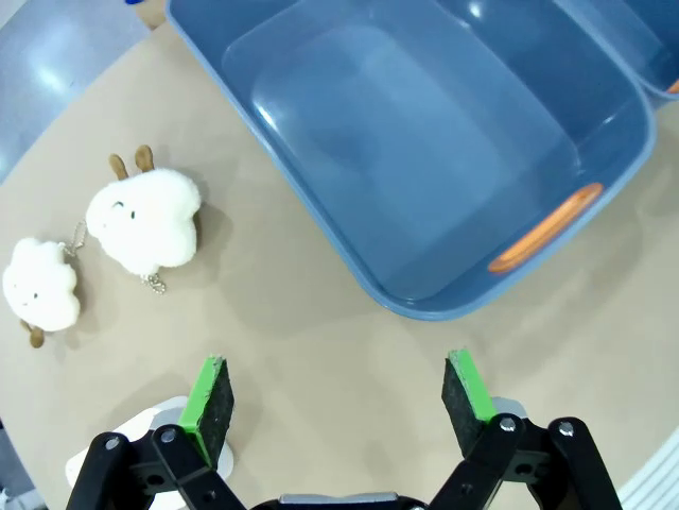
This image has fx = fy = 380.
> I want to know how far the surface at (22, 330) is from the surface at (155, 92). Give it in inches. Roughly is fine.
11in
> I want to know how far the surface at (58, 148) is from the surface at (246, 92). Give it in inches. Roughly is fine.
9in
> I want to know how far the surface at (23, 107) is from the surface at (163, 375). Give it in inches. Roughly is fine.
80in
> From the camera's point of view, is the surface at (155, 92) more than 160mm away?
Yes
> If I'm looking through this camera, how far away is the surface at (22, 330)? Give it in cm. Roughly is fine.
29cm
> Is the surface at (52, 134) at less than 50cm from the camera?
Yes
